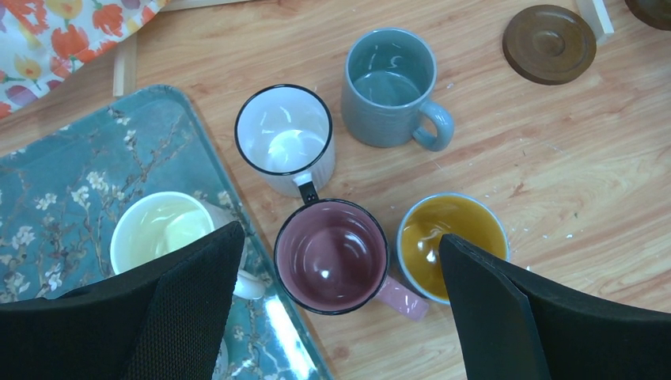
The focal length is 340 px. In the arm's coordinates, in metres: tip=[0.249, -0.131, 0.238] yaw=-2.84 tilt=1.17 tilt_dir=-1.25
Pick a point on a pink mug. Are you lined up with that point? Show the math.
Pink mug: at (332, 255)
Where the gripper would land if lowered vertically: (349, 271)
Error right in the image ≈ -0.017 m
Error up in the image ≈ 0.017 m
Image right, in the arm's axes = (cos(yaw), sin(yaw)) = (cos(-2.84), sin(-2.84)) = (-0.955, -0.297)
Image up, in the arm's axes = (-sin(yaw), cos(yaw)) = (0.297, -0.955)
Move = error right · image right + error up · image up = -0.017 · (-0.955, -0.297) + 0.017 · (0.297, -0.955) = (0.021, -0.011) m
New position = tip + move = (0.249, -0.131) + (0.021, -0.011) = (0.270, -0.142) m
Distance to move = √(0.021² + (-0.011)²) = 0.024 m
Lined up (within 0.02 m)? 0.024 ≥ 0.02, so no
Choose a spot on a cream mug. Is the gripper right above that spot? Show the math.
Cream mug: at (153, 229)
Where the gripper would land if lowered vertically: (349, 271)
Error right in the image ≈ -0.191 m
Error up in the image ≈ 0.032 m
Image right, in the arm's axes = (cos(yaw), sin(yaw)) = (cos(-2.84), sin(-2.84)) = (-0.955, -0.297)
Image up, in the arm's axes = (-sin(yaw), cos(yaw)) = (0.297, -0.955)
Move = error right · image right + error up · image up = -0.191 · (-0.955, -0.297) + 0.032 · (0.297, -0.955) = (0.192, 0.026) m
New position = tip + move = (0.249, -0.131) + (0.192, 0.026) = (0.441, -0.105) m
Distance to move = √(0.192² + 0.026²) = 0.194 m
Lined up (within 0.02 m)? 0.194 ≥ 0.02, so no
